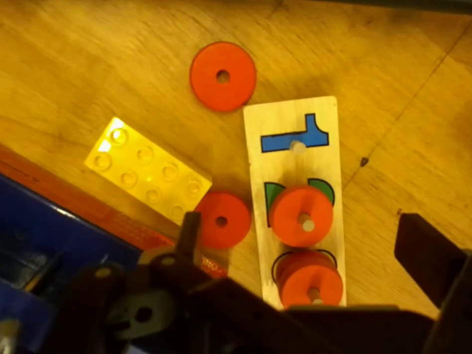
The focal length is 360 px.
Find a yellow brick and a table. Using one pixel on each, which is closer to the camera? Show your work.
Yellow brick: at (146, 167), depth ≈ 19.4 cm
Table: at (434, 96), depth ≈ 21.5 cm
Compare the depths: 19.4 < 21.5
Answer: yellow brick
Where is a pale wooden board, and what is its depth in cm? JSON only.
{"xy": [271, 115], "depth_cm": 19.9}
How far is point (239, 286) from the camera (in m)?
0.095
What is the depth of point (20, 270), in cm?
18.8
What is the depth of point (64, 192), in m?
0.202
